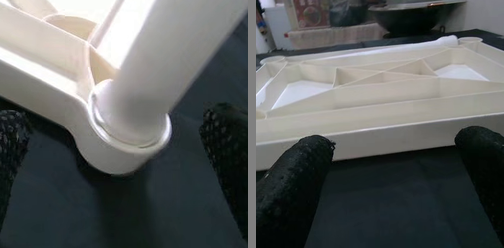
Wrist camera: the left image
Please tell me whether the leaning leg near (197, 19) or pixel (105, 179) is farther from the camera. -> pixel (105, 179)
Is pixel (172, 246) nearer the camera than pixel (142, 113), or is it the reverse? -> pixel (142, 113)
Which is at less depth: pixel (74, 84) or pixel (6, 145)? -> pixel (6, 145)
